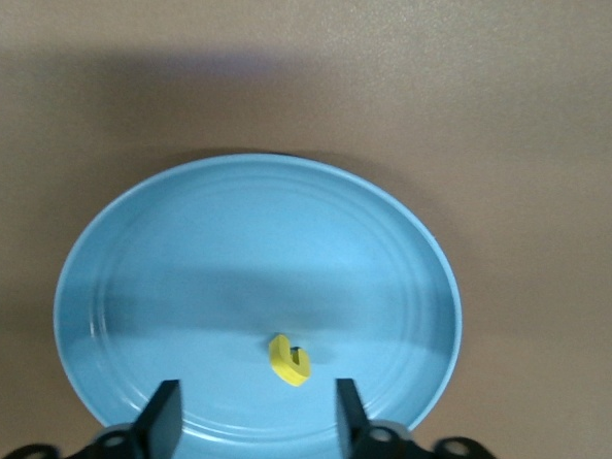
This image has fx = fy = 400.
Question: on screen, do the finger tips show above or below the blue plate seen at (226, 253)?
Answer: below

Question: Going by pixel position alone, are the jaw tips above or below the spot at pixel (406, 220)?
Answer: below

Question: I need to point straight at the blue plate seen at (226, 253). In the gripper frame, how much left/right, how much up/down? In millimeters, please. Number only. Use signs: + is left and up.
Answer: +17, +54

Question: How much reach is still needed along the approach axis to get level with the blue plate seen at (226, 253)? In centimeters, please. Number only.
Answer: 3.7

